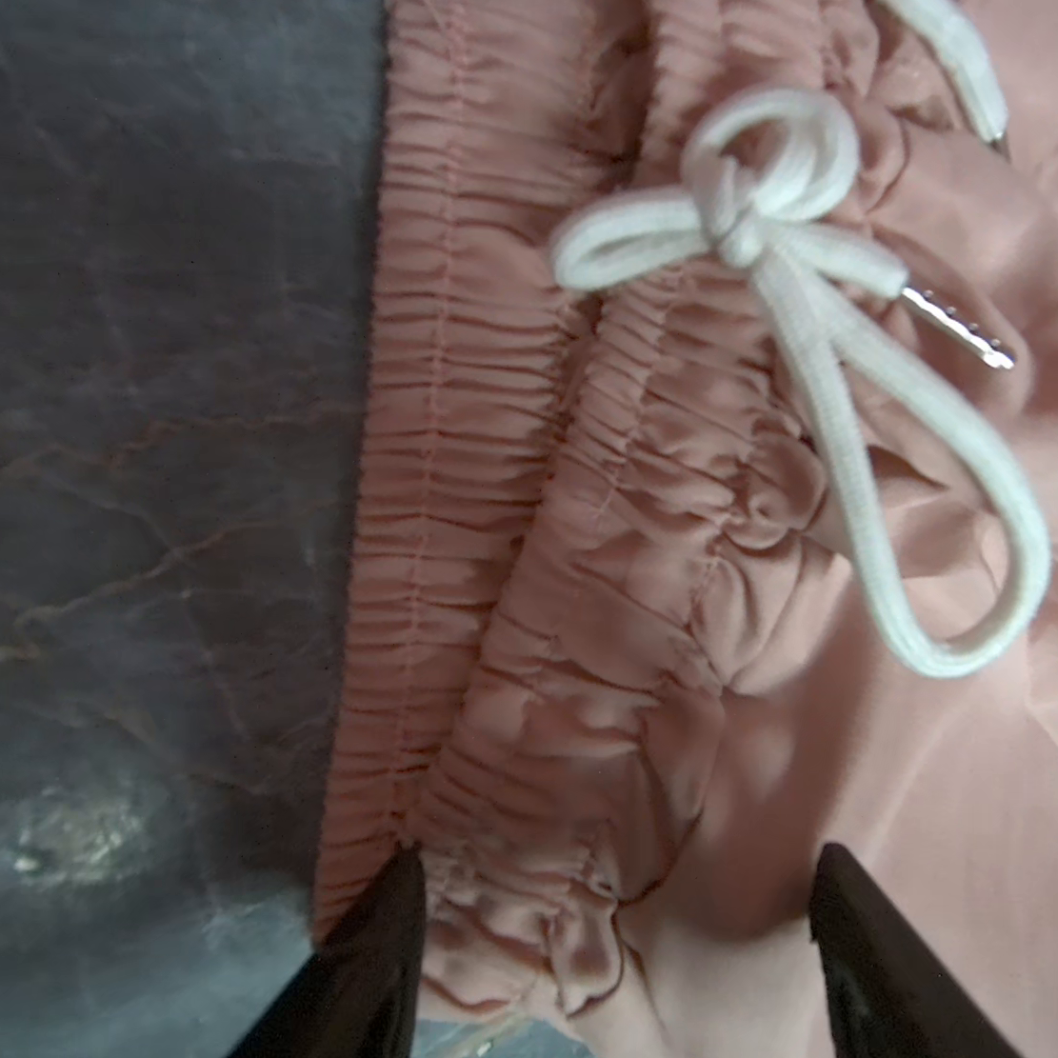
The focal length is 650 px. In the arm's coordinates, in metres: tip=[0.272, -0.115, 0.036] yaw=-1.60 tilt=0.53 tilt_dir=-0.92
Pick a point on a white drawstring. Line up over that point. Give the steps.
White drawstring: at (800, 276)
Going straight down, the gripper lands at: (594, 859)
Error right in the image ≈ 0.023 m
Error up in the image ≈ 0.081 m
Image right, in the arm's axes = (cos(yaw), sin(yaw)) = (cos(-1.60), sin(-1.60)) = (-0.029, -1.000)
Image up, in the arm's axes = (-sin(yaw), cos(yaw)) = (1.000, -0.029)
Move = error right × image right + error up × image up = 0.023 × (-0.029, -1.000) + 0.081 × (1.000, -0.029) = (0.080, -0.025) m
Goal = tip + move = (0.272, -0.115) + (0.080, -0.025) = (0.352, -0.140) m
Length of the move = √(0.080² + (-0.025)²) = 0.084 m
Lined up before the move (within 0.02 m)? 0.084 ≥ 0.02, so no
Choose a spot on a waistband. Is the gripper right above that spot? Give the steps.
Waistband: at (505, 543)
Going straight down, the gripper lands at: (594, 859)
Error right in the image ≈ -0.009 m
Error up in the image ≈ 0.045 m
Image right, in the arm's axes = (cos(yaw), sin(yaw)) = (cos(-1.60), sin(-1.60)) = (-0.029, -1.000)
Image up, in the arm's axes = (-sin(yaw), cos(yaw)) = (1.000, -0.029)
Move = error right × image right + error up × image up = -0.009 × (-0.029, -1.000) + 0.045 × (1.000, -0.029) = (0.045, 0.008) m
Goal = tip + move = (0.272, -0.115) + (0.045, 0.008) = (0.317, -0.107) m
Length of the move = √(0.045² + 0.008²) = 0.046 m
Lined up (within 0.02 m)? 0.046 ≥ 0.02, so no
